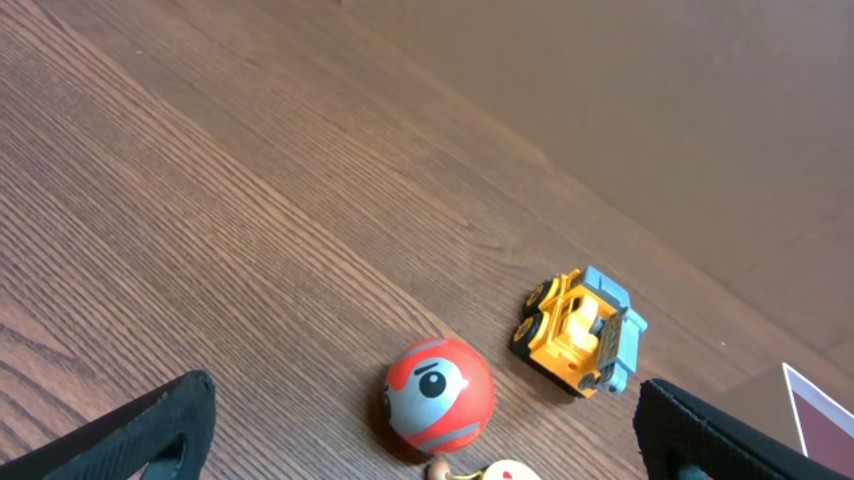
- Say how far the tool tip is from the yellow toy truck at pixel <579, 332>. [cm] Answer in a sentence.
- The yellow toy truck at pixel <579, 332> is 21.1 cm away.
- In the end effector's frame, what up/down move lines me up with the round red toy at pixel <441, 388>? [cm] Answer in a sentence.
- The up/down move of the end effector in its own frame that lines it up with the round red toy at pixel <441, 388> is 8.2 cm down.
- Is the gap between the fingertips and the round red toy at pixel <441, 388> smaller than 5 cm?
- No.
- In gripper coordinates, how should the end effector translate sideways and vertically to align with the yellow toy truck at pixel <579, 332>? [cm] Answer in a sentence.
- The sideways and vertical offset from the gripper's axis to the yellow toy truck at pixel <579, 332> is 9.8 cm to the right and 10.5 cm down.
